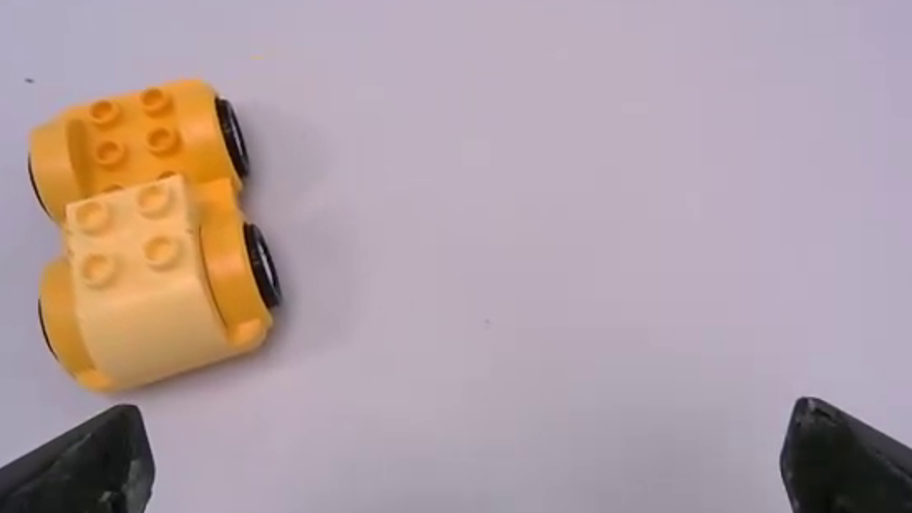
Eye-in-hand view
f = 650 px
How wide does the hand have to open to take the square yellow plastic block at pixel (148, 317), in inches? Just about 1.3 inches.
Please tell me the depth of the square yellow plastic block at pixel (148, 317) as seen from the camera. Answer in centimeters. The camera is 16.8 centimeters from the square yellow plastic block at pixel (148, 317).
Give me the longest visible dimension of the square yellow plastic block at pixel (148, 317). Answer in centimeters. Probably 5.2 centimeters.
